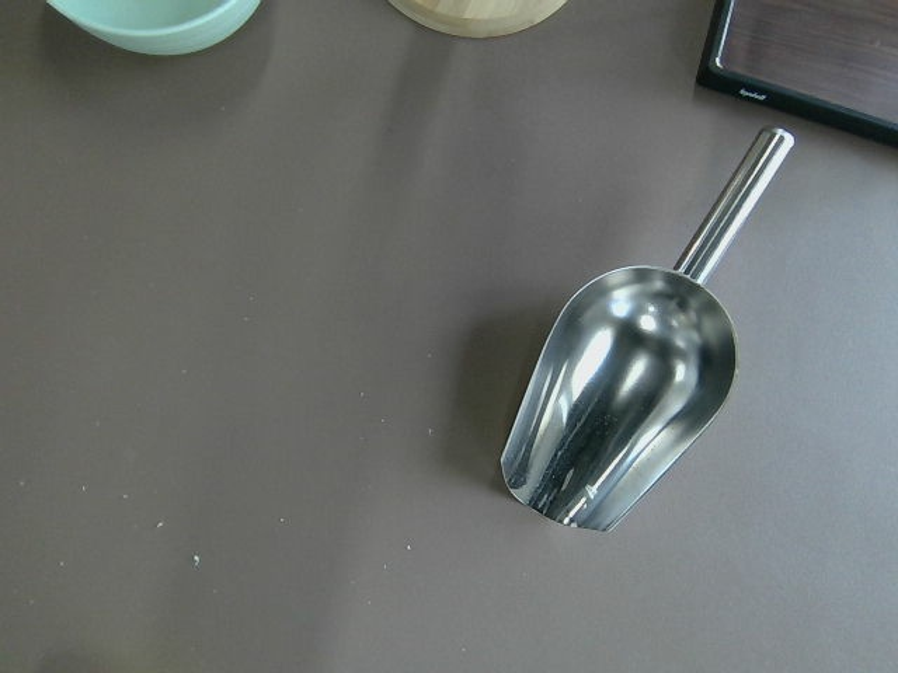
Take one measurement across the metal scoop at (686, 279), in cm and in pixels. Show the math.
Physical span ≈ 23.7 cm
Opposite edges: (550, 518), (773, 129)
Span in pixels = √((773 − 550)² + (518 − 129)²) = 448 px
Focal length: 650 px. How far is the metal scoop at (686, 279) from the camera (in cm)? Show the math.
Depth = focal length × physical span ÷ span in pixels = 650 × 23.7 ÷ 448 = 34.4 cm
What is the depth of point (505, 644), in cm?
35.1
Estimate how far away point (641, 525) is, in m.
0.36
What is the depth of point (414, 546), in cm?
35.5
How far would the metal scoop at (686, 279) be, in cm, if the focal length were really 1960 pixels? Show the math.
Depth = focal length × physical span ÷ span in pixels = 1960 × 23.7 ÷ 448 = 103.7 cm
